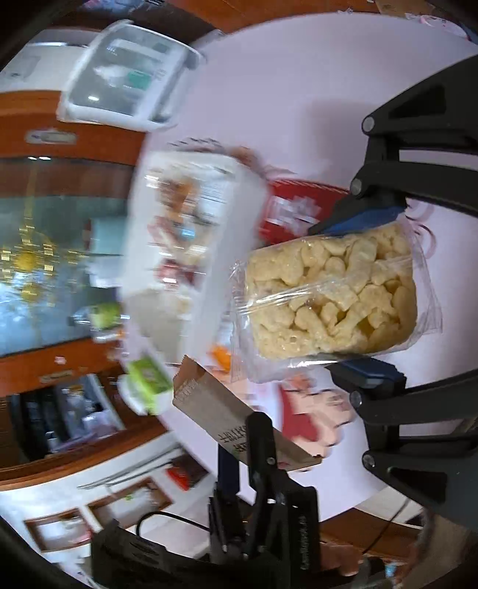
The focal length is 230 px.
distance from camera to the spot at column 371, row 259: 8.6 cm
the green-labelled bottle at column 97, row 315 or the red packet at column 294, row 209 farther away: The green-labelled bottle
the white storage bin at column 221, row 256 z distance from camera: 27.2 cm
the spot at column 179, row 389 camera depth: 13.2 cm
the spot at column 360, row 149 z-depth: 20.7 cm
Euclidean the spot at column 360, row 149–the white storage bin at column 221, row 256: 22.1 cm
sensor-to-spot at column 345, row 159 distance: 22.2 cm
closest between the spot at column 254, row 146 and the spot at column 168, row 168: The spot at column 254, row 146
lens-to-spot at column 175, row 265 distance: 36.0 cm
